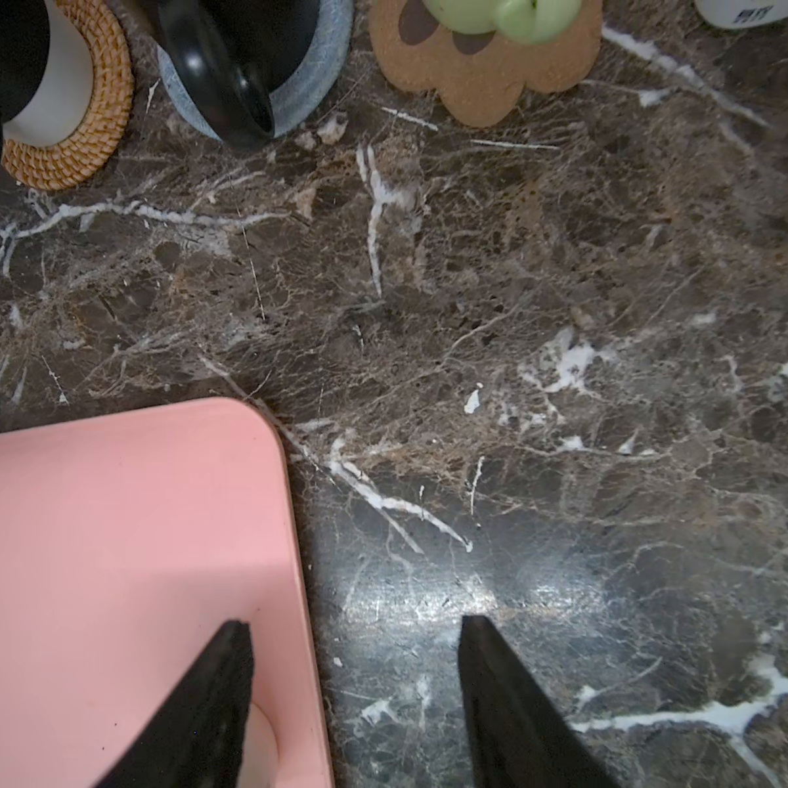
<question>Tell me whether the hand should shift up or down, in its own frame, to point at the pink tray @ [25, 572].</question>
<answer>Down</answer>
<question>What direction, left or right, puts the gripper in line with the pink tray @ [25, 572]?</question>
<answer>Left</answer>
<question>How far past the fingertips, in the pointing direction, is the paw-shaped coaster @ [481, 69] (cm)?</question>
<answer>18.1 centimetres</answer>
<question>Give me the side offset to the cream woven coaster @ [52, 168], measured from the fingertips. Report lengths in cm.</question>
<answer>Left: 17.6 centimetres</answer>
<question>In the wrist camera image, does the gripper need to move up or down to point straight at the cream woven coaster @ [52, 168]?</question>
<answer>Up</answer>
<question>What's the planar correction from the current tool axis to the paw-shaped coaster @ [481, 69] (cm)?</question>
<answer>Right: 6.0 centimetres, up: 11.9 centimetres</answer>
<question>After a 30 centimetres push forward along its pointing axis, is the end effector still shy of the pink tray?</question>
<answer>No</answer>
